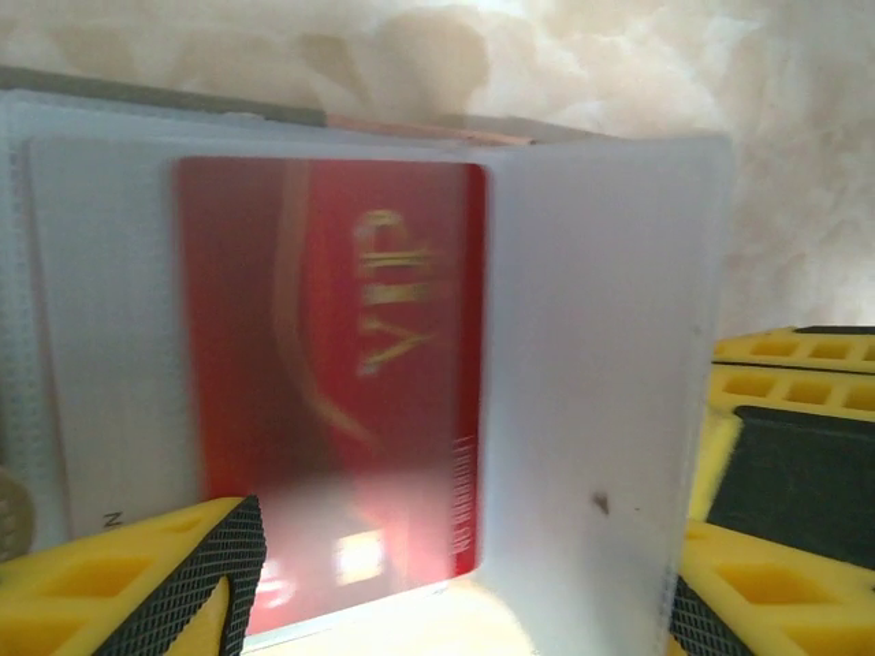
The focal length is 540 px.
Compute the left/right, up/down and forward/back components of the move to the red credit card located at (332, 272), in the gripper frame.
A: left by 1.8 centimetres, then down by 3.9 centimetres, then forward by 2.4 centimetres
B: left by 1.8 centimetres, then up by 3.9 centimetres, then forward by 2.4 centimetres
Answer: B
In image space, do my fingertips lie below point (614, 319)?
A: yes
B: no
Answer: A
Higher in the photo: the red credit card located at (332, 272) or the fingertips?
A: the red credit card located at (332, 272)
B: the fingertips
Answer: A
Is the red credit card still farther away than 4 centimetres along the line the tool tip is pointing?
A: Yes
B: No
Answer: B
